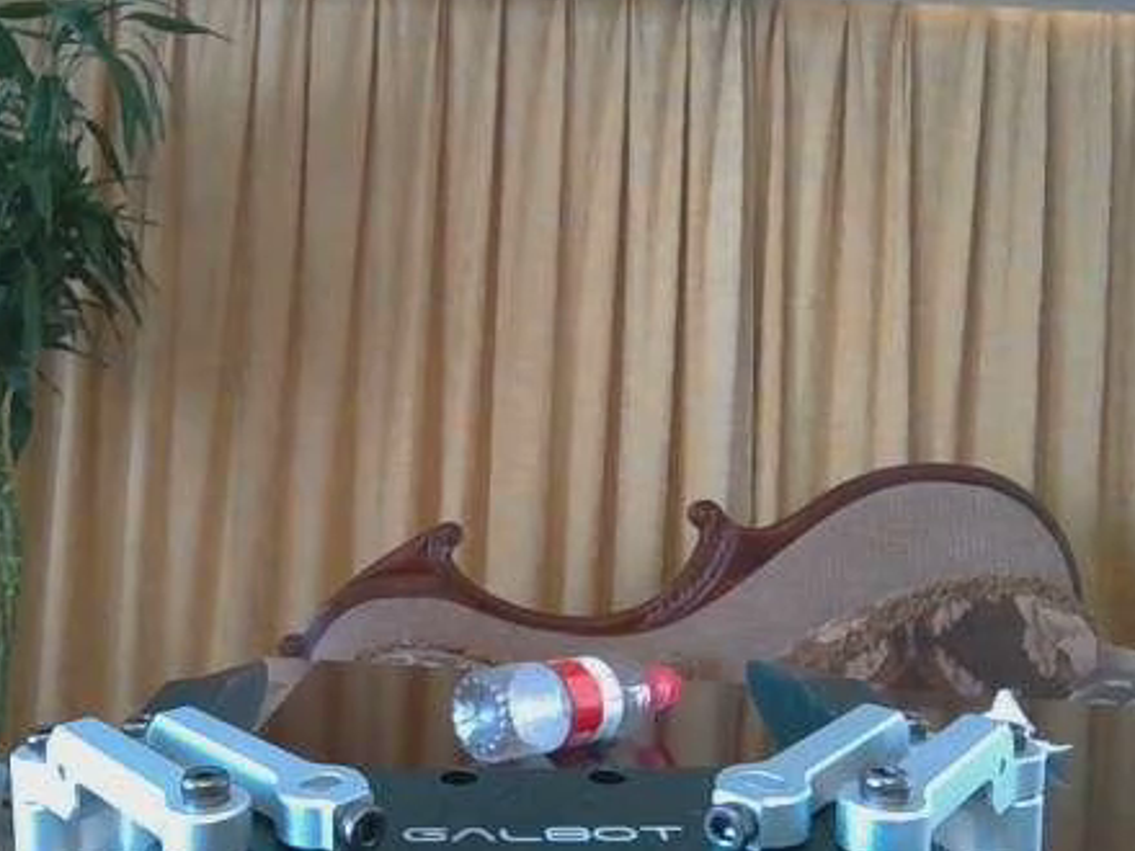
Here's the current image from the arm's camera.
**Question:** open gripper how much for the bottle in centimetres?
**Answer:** About 5.9 cm.

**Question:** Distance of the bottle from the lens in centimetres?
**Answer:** It's 69.1 cm away.

